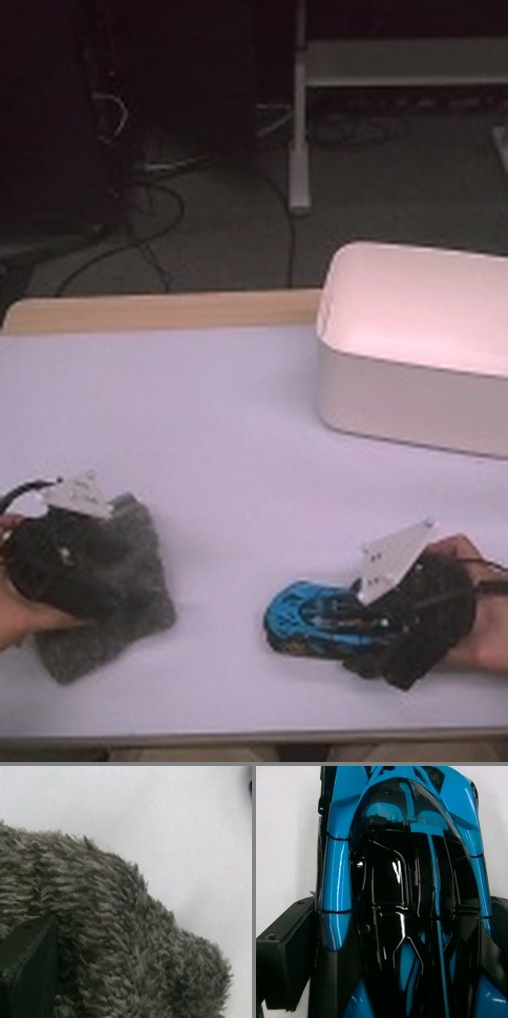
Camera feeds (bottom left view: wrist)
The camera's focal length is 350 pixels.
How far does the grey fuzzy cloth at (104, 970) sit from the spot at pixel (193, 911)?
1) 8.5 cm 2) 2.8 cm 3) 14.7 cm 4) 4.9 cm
1

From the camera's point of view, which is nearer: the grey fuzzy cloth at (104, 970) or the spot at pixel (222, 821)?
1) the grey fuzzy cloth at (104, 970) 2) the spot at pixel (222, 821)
1

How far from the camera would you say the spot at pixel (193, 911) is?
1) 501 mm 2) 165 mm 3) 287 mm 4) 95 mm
2

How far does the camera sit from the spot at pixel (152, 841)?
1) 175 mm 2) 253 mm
1

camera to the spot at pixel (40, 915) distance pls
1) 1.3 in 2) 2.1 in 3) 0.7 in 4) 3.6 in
4

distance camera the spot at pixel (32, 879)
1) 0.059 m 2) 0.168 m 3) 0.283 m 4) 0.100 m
4

